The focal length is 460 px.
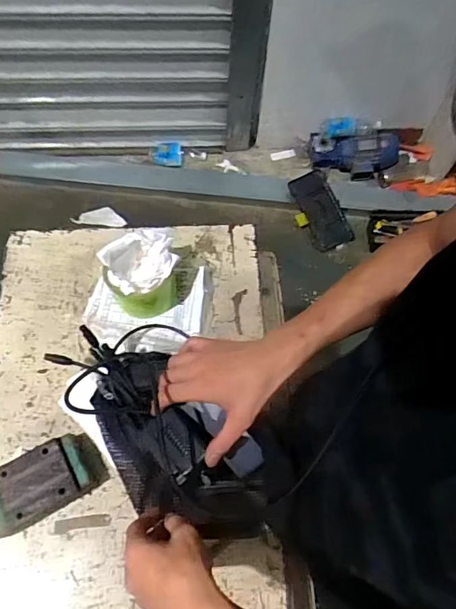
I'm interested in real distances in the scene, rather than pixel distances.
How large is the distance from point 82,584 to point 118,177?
4.922 feet

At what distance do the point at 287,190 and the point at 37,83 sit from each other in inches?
38.43

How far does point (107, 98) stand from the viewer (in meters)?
1.651

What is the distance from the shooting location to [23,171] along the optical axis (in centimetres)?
189.4

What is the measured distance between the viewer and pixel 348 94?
5.438 ft

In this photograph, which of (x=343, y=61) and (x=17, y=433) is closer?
(x=17, y=433)

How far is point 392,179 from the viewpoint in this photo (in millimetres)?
1754

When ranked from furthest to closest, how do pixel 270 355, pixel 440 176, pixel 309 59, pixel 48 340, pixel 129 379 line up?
pixel 440 176, pixel 309 59, pixel 48 340, pixel 129 379, pixel 270 355

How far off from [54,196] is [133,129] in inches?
15.99

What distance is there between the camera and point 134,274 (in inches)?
24.20

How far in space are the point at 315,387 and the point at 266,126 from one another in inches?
57.15

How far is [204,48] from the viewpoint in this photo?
4.958ft

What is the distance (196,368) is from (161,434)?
91 mm

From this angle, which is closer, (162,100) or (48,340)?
(48,340)

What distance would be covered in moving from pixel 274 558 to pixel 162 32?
1523mm

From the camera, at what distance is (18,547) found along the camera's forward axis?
537 millimetres

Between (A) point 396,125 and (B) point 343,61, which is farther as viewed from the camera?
(A) point 396,125

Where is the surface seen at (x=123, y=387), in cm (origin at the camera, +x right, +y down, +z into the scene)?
(-13.0, 10.3, 56.8)

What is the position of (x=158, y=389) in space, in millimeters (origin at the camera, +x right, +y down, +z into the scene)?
(-74, 92, 494)

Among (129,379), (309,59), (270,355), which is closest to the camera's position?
(270,355)

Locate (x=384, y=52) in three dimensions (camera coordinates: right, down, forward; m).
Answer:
(0.529, -0.854, 1.558)

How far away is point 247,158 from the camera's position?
1.872 meters

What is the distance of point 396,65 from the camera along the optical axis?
63.11 inches
